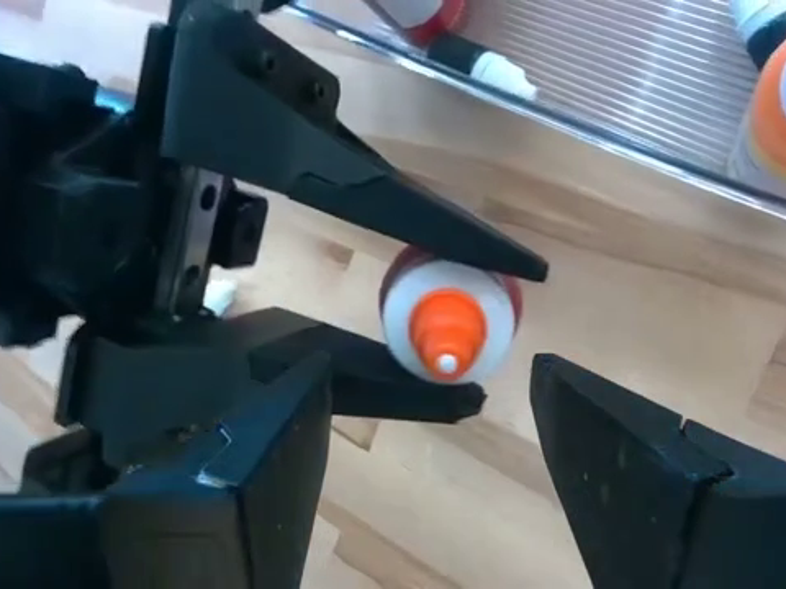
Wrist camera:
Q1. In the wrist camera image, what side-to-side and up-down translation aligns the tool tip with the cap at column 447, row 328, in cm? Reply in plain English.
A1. The sideways and vertical offset from the gripper's axis to the cap at column 447, row 328 is 0.0 centimetres to the right and 1.2 centimetres up.

